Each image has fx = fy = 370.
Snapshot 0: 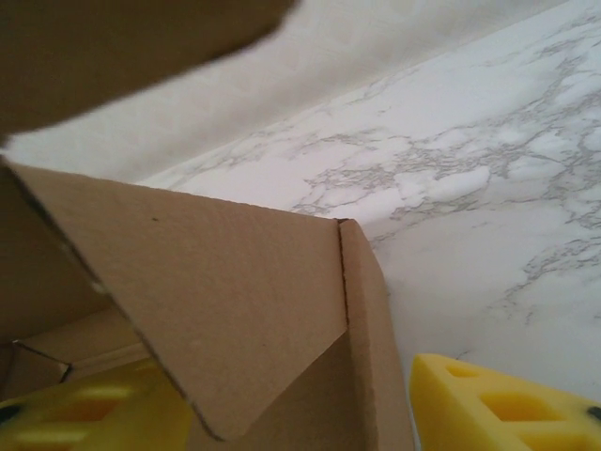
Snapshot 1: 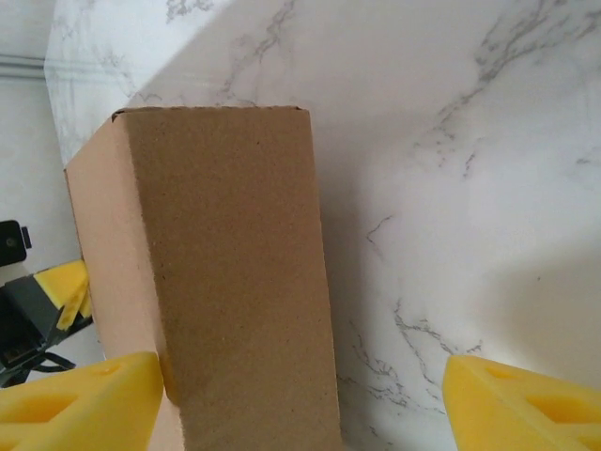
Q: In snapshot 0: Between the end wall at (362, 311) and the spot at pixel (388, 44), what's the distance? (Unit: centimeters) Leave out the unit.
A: 35.1
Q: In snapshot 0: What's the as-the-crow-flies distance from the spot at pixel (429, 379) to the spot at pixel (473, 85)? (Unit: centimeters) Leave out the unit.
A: 28.9
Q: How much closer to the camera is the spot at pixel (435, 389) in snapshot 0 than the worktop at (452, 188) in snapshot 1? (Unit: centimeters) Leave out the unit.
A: 2.4
